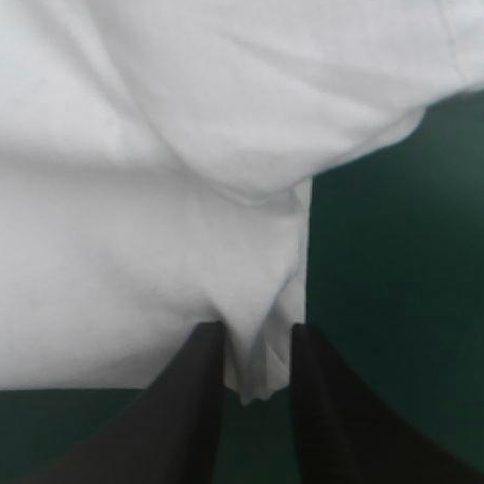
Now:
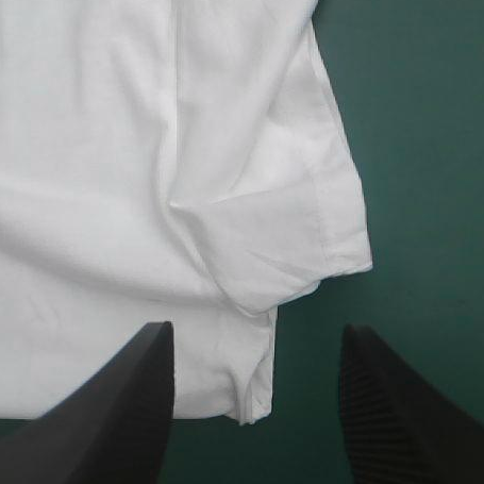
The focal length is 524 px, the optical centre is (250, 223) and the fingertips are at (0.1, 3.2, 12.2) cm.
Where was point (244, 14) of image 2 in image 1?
out of view
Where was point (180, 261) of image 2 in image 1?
[72, 81]
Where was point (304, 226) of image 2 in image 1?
out of view
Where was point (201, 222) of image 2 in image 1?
out of view
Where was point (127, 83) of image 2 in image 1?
out of view
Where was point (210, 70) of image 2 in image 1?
out of view
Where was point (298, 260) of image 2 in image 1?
[367, 50]
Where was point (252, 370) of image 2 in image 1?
[266, 307]
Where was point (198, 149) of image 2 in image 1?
out of view
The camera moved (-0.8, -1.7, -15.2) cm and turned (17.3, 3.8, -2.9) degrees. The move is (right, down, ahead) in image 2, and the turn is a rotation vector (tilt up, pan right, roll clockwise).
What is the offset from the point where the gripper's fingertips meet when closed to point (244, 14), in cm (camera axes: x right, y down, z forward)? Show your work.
Match in image 1: out of view, so can't triangulate
Depth by eye ≈ 25.8 cm
Right of the camera = (x - centre x) * depth / focal length = (244 - 250) * 25.8 / 524 = -0.3 cm
Down from the camera = (y - centre y) * depth / focal length = (14 - 223) * 25.8 / 524 = -10.3 cm
From the fingertips = (right, down, depth) - fingertips = (-0.3, -10.3, 25.8) - (0.1, 3.2, 12.2) = (-0.4, -13.5, 13.6) cm
Between the fingers? no
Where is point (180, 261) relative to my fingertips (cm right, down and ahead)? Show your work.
Match in image 1: (72, 81)
Lens distortion: small
Without the rotation = (72, 81) rotated by (-17.3, -3.8, 2.9) degrees = (43, 232)
Shift in x = 43 - 180 = -137 px
Pixels from centre = 43 - 250 = -207 px
Depth = (focal length * move right - pixels from centre * move ahead) / shift = (524 * (-0.8) - (-207) * (-15.2)) / (-137) = (-419.2 - 3146.4) / (-137) = -3565.6 / (-137) = 26.0 cm
Right of the camera = (x - centre x) * depth / focal length = (180 - 250) * 26.0 / 524 = -3.5 cm
Down from the camera = (y - centre y) * depth / focal length = (261 - 223) * 26.0 / 524 = 1.9 cm
From the fingertips = (right, down, depth) - fingertips = (-3.5, 1.9, 26.0) - (0.1, 3.2, 12.2) = (-3.6, -1.3, 13.8) cm
Between the fingers? no
